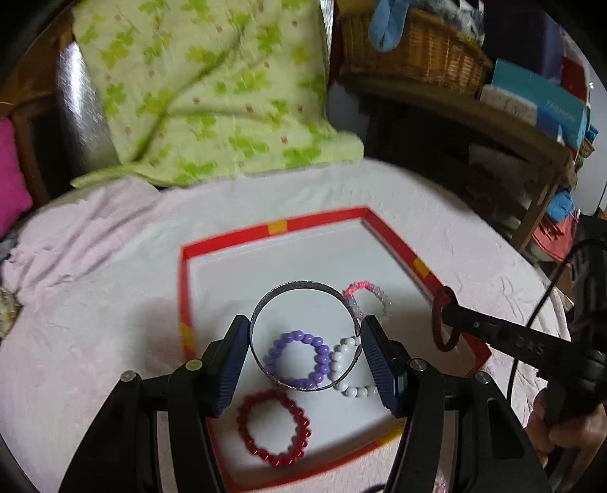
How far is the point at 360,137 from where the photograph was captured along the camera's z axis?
2.992ft

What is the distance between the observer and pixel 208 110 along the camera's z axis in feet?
1.693

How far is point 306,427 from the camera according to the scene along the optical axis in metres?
0.148

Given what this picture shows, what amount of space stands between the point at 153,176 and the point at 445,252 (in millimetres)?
607

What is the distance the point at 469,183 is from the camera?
62.3cm

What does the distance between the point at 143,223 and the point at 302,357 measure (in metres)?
0.371

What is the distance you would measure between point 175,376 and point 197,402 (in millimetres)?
15

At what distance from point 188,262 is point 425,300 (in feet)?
0.958

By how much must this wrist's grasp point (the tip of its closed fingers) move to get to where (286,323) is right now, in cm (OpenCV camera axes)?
(-1.6, 2.6, 8.9)

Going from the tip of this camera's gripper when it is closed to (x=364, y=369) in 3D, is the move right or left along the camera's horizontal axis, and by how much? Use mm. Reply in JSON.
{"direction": "right", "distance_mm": 54}

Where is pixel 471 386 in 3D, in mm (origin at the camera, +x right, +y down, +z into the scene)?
(62, 47, 60)

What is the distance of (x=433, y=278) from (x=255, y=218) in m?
0.268

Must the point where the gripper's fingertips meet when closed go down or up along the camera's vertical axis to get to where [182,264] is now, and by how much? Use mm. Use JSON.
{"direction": "up", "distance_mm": 30}

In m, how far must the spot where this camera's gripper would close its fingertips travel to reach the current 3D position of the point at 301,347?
0.083

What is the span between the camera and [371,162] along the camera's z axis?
56.5 centimetres

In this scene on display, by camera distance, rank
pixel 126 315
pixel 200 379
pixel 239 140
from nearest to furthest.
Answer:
pixel 200 379
pixel 126 315
pixel 239 140

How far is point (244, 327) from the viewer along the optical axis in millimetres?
113

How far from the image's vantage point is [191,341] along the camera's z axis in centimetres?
18.6

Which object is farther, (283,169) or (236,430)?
(283,169)

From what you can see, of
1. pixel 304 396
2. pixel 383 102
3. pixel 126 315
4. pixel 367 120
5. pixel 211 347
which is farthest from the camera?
pixel 367 120

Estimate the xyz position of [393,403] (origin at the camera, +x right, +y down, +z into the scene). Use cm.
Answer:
(3.3, 5.2, 6.8)

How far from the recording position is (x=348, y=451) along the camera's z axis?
0.135 m

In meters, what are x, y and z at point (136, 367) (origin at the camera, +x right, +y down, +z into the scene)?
(-0.171, 0.110, 0.175)

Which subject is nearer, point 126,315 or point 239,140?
point 126,315

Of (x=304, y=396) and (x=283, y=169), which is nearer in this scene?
(x=304, y=396)

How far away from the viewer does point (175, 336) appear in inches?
8.17

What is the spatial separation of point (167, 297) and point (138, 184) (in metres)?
0.321
